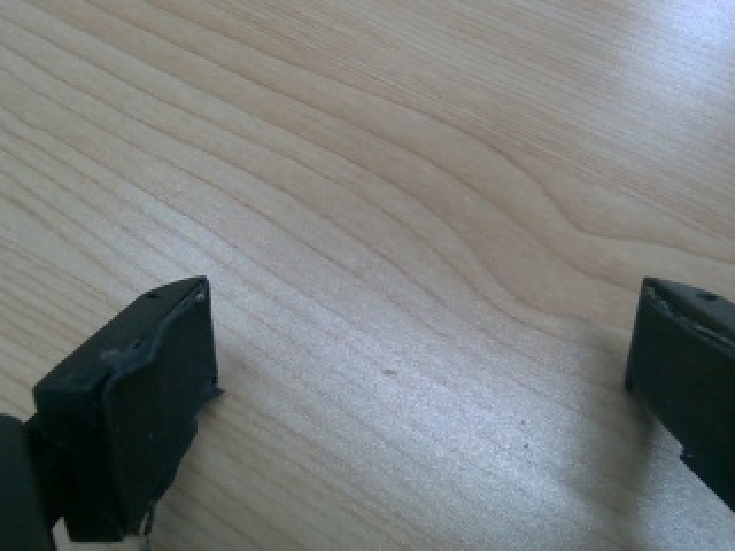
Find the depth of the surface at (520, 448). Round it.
10 cm
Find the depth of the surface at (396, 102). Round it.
14 cm
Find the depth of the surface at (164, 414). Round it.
7 cm
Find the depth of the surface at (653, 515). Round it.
9 cm
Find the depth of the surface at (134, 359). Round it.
6 cm
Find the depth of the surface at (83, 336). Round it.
11 cm
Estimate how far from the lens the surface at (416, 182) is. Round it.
13 cm
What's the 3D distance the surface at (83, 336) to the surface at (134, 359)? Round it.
5 cm
